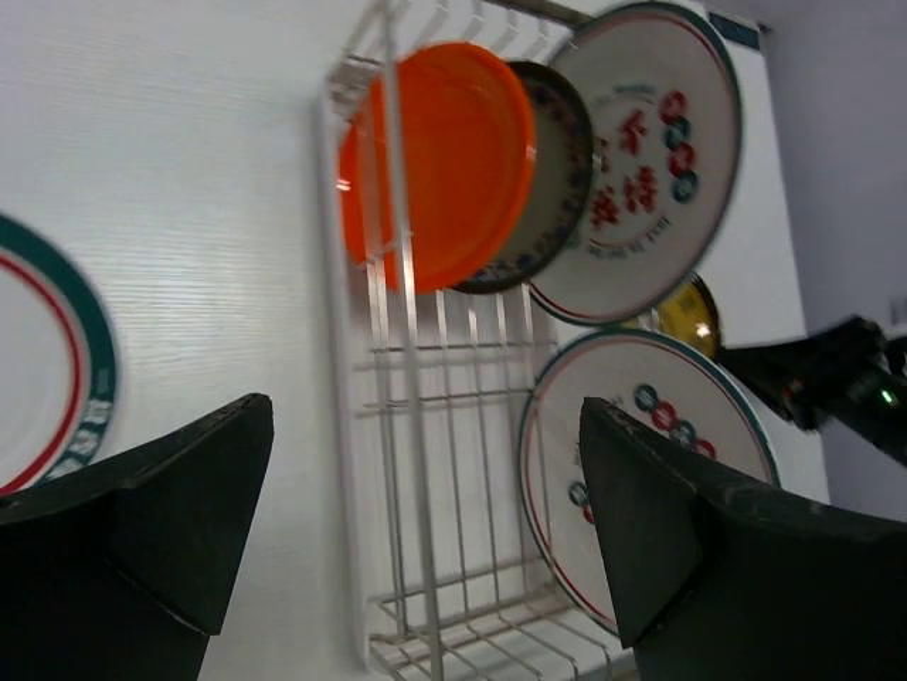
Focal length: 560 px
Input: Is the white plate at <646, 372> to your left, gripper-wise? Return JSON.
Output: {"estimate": false}
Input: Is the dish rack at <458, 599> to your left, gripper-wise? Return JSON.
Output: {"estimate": false}
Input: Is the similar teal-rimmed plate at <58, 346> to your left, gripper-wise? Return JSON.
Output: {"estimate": true}
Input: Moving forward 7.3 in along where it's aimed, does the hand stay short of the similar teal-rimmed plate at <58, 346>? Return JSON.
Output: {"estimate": false}
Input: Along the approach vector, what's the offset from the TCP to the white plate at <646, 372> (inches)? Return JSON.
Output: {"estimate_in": 4.9}
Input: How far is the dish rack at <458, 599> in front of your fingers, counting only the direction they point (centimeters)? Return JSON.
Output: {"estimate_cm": 3.8}
